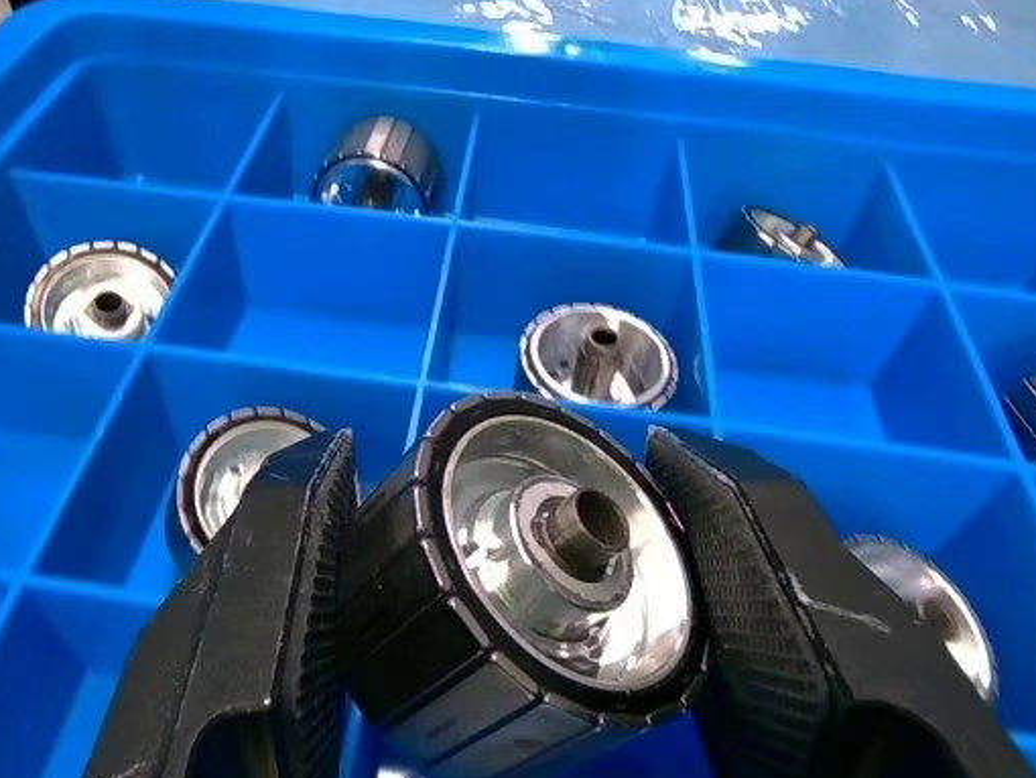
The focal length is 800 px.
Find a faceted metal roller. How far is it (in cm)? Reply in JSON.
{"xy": [523, 620], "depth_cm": 7.4}
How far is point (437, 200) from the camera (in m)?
0.21
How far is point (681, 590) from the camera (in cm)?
8.0
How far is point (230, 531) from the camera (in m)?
0.07
